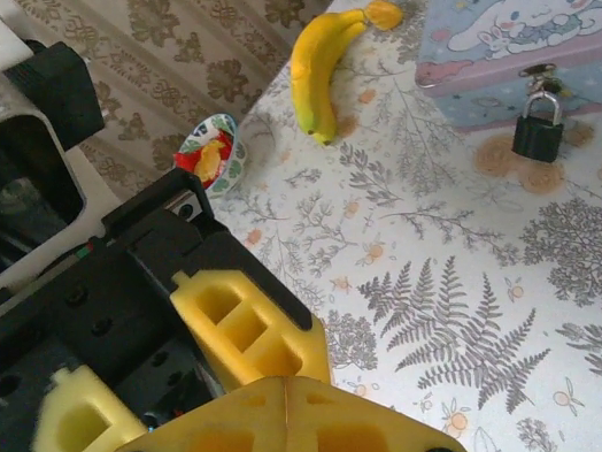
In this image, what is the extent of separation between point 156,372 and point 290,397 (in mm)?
77

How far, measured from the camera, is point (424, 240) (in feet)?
1.271

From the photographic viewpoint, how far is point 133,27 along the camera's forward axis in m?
0.583

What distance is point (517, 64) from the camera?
310mm

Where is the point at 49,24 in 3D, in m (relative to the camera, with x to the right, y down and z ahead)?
(-0.310, -0.248, 0.535)

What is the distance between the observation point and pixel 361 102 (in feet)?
1.648

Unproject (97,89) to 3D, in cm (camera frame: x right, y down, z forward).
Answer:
(-27.9, -18.7, 59.9)

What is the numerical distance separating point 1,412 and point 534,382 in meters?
0.303

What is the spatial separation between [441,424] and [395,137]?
0.264 meters

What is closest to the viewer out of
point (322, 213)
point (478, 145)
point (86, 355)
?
point (86, 355)

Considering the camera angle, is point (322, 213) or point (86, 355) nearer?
point (86, 355)

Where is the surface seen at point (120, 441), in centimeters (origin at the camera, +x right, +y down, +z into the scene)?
(-4.2, 4.9, 10.0)

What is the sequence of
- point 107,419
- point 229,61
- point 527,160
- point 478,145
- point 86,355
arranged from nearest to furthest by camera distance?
point 107,419
point 86,355
point 527,160
point 478,145
point 229,61

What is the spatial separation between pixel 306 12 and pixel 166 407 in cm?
67.3

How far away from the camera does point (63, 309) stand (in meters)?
0.120

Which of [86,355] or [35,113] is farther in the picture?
[86,355]

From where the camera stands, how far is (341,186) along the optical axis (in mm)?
473

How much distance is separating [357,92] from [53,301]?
450 millimetres

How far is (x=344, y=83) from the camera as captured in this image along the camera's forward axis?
0.534 m

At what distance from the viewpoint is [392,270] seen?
39.6 centimetres

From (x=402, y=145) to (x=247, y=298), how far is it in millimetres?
353

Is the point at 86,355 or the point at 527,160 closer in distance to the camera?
the point at 86,355

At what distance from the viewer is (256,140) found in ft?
1.974
